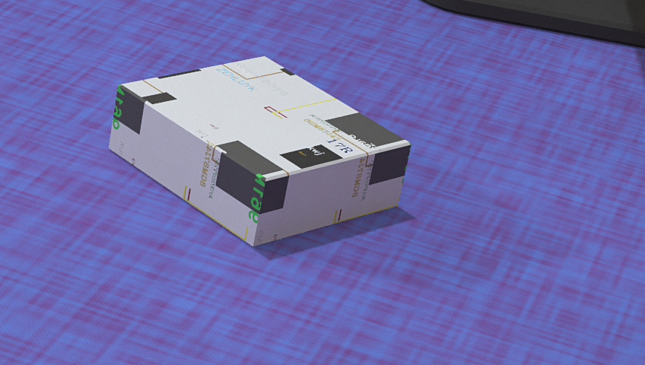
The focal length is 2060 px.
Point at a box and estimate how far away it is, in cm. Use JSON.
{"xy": [258, 148], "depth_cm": 72.8}
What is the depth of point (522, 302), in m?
0.720
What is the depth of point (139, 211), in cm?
72.8
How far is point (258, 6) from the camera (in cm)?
92.6
